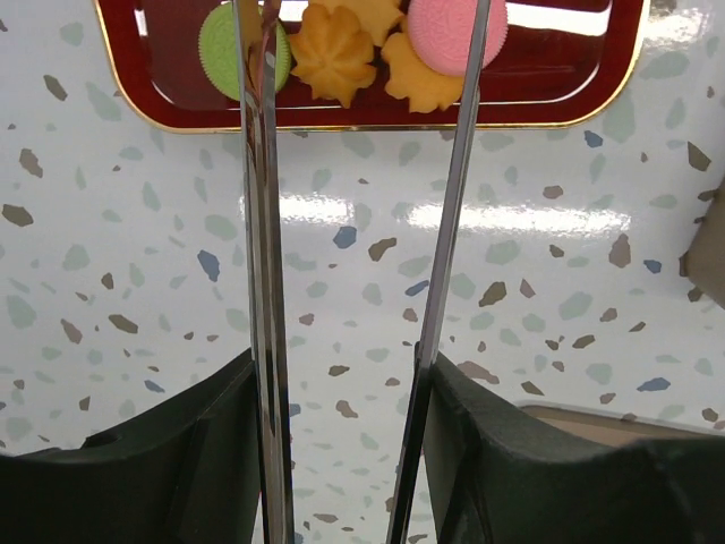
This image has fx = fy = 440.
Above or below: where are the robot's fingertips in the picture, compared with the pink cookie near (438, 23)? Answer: Below
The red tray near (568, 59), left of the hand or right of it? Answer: Right
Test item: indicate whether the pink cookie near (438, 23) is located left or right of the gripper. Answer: Right
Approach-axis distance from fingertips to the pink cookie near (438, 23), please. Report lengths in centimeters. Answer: About 12.4 cm
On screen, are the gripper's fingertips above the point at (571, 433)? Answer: Yes
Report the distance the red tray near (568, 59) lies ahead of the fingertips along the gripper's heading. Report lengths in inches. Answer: About 5.2 in
